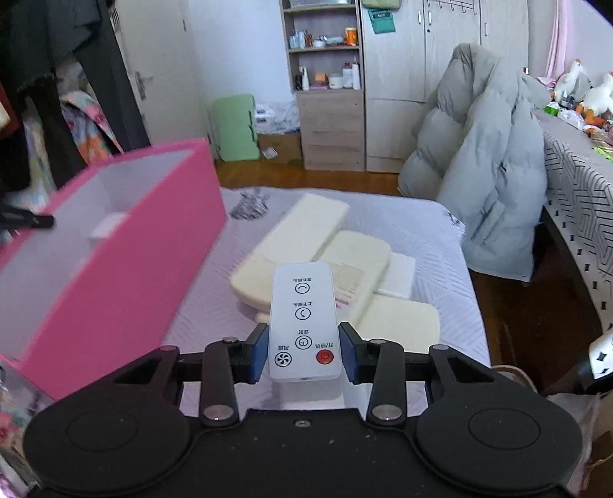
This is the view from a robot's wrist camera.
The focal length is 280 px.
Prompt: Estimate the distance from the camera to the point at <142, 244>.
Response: 0.7ft

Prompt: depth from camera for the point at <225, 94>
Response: 6.6ft

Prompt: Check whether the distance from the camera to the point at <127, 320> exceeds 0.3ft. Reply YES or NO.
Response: YES

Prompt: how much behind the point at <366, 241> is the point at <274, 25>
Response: 4.1ft

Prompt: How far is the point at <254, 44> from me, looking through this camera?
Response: 5.4ft

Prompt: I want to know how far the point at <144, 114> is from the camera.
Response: 4.7ft

